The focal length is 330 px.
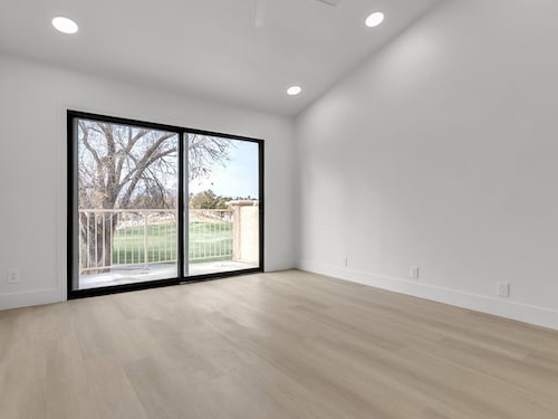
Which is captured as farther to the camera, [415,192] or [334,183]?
[334,183]

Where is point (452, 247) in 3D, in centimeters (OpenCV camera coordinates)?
(167, 37, 307)

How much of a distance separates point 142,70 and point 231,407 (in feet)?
11.1

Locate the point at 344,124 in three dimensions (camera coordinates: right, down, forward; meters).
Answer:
(0.86, -1.11, 4.25)

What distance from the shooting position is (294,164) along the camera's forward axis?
5.08 meters

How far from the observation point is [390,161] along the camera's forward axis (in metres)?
3.67

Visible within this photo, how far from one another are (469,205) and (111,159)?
4.20 metres

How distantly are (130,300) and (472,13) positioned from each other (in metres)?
4.30

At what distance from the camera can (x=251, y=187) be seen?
194 inches

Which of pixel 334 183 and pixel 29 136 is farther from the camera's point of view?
pixel 334 183

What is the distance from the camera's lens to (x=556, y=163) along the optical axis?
242 cm

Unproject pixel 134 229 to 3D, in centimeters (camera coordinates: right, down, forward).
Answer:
(-204, 29, 473)

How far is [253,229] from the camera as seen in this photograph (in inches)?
205

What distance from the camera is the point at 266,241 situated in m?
4.80

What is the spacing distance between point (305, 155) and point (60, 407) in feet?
13.2

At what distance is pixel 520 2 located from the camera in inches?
104

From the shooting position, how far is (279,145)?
496 cm

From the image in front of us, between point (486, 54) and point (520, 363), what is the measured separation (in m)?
2.53

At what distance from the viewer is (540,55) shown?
2.51 meters

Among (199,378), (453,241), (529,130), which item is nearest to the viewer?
(199,378)

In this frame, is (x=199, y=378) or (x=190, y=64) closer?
(x=199, y=378)

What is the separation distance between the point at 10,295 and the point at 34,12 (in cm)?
245

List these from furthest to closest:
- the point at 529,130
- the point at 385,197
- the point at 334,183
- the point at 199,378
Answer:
the point at 334,183 → the point at 385,197 → the point at 529,130 → the point at 199,378
